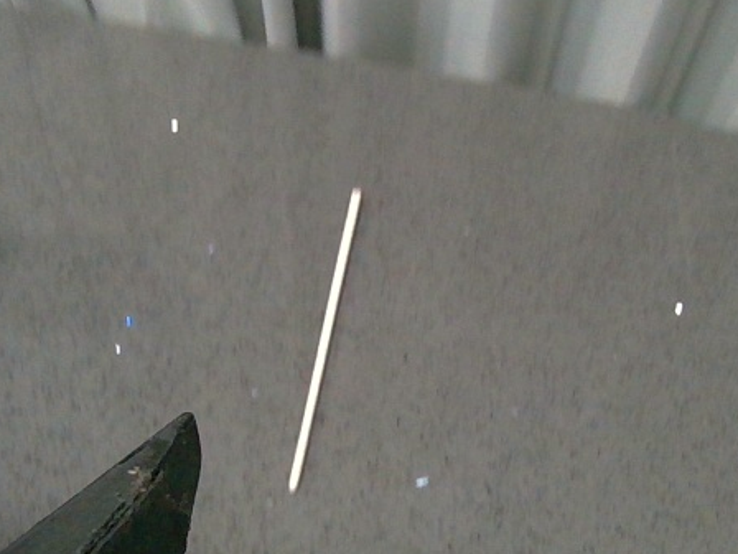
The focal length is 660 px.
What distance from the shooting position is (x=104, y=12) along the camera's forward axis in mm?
656

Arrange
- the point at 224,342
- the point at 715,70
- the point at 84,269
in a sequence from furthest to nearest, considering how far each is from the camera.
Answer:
1. the point at 715,70
2. the point at 84,269
3. the point at 224,342

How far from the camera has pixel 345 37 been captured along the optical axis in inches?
24.16

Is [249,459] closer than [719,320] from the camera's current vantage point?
Yes

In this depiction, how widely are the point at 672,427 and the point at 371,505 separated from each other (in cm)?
17.8

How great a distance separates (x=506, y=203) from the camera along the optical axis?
48.7cm

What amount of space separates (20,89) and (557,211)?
454mm

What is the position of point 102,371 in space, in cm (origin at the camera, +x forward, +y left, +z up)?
(38.2, 15.2, -5.4)

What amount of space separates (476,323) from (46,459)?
0.252 meters

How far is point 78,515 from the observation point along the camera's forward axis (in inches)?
3.02

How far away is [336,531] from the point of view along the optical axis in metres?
0.323

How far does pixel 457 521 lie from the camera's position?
327 millimetres

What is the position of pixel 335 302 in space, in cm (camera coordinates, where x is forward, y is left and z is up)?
(41.7, 2.1, -1.6)

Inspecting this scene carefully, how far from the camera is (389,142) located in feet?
1.747

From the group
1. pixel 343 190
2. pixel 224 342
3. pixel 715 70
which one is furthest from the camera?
pixel 715 70

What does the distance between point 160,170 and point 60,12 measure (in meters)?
0.273

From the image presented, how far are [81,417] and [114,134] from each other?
0.256 metres

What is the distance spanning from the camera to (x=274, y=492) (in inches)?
13.23

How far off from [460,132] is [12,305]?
0.352 m

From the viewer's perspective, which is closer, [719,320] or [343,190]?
[719,320]

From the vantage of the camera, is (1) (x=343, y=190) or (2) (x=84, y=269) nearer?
(2) (x=84, y=269)

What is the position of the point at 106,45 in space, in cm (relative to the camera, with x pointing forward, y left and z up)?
(61.5, 24.1, 21.3)

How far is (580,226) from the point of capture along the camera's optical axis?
1.550 feet
